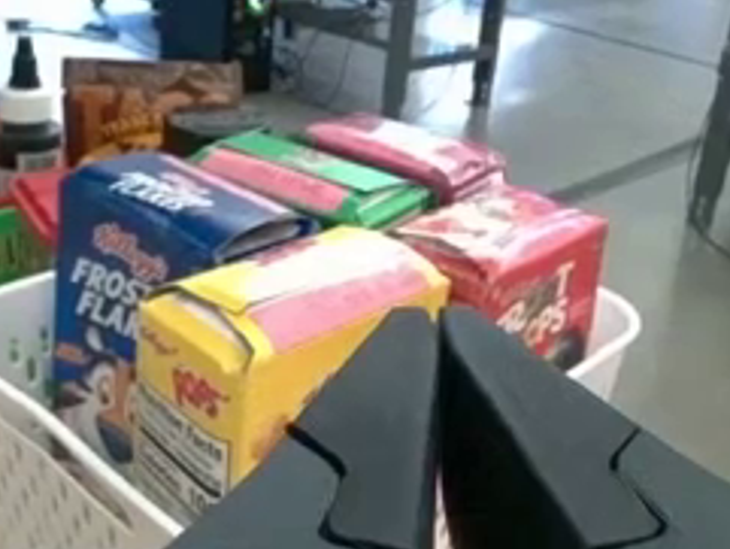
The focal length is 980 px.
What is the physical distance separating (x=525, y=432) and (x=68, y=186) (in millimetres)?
235

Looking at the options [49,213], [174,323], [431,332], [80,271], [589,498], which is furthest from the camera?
[49,213]

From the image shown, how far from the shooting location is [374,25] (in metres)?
2.743

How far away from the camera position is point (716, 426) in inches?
63.52

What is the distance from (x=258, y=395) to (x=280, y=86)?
265.8 centimetres

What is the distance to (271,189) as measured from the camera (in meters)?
0.294

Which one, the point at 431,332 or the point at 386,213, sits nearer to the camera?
the point at 431,332

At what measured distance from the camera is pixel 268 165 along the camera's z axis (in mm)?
310

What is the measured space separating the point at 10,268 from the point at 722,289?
189.2 centimetres

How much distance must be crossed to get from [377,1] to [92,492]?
2.683 metres

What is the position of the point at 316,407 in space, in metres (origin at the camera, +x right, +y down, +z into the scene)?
(-0.004, 0.011, 0.081)

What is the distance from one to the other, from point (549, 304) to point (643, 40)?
151.40 inches

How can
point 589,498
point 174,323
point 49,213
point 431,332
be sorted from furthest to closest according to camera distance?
point 49,213 → point 174,323 → point 431,332 → point 589,498

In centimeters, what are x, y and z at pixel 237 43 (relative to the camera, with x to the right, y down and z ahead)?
(-35.4, -64.2, 268.9)

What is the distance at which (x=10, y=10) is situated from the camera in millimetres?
3045

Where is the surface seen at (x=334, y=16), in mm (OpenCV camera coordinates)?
(-87, -736, 2754)

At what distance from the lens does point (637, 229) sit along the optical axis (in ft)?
7.646

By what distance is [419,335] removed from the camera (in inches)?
3.81

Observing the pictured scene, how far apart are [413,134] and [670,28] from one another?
12.525 ft

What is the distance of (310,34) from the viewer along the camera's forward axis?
3.030 metres

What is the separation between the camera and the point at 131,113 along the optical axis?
0.419 metres

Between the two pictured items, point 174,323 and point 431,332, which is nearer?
point 431,332

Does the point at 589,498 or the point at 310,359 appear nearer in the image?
the point at 589,498
